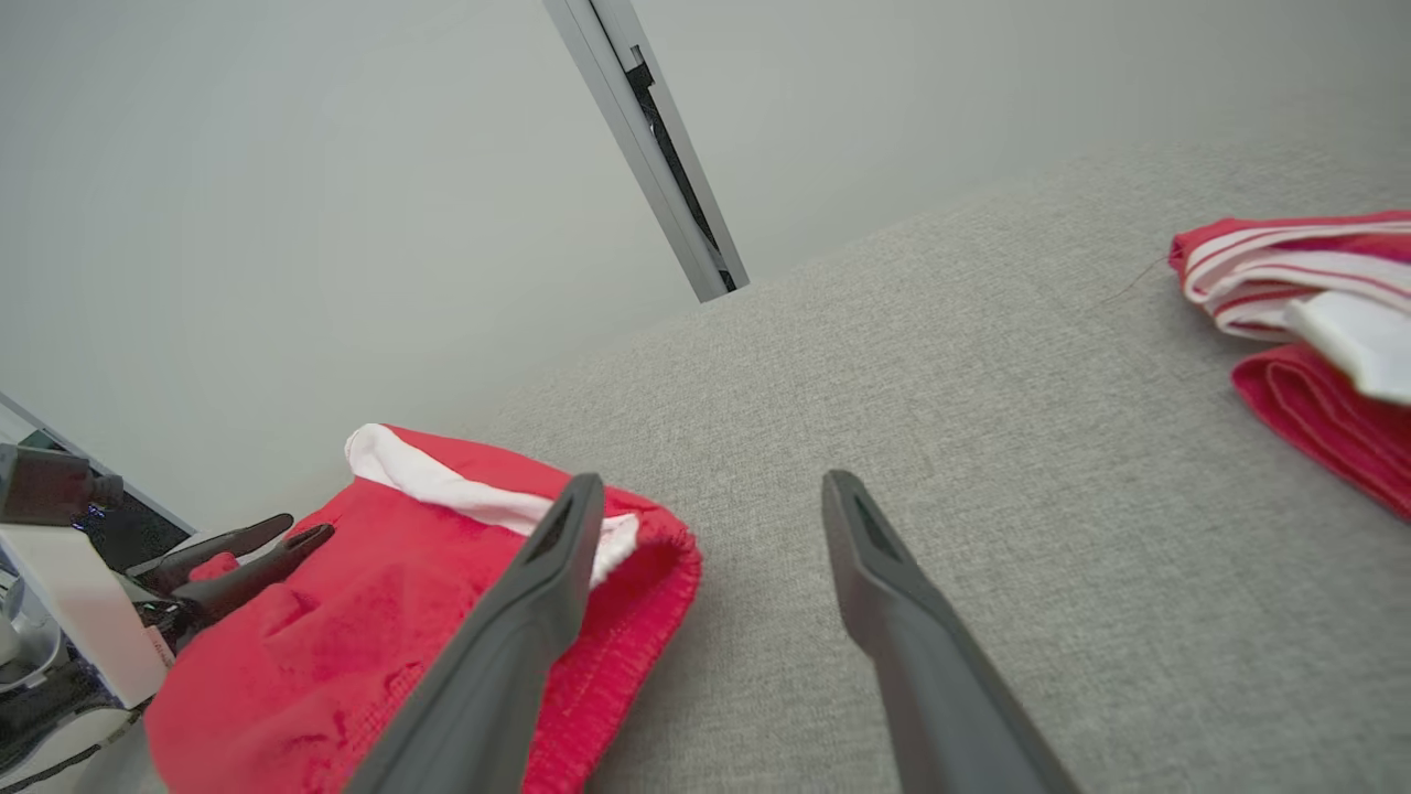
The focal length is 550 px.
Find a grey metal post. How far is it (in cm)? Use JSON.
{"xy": [660, 156], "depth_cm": 54.0}
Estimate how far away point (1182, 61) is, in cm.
46.7
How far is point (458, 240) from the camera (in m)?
0.580
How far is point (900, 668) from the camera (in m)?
0.070
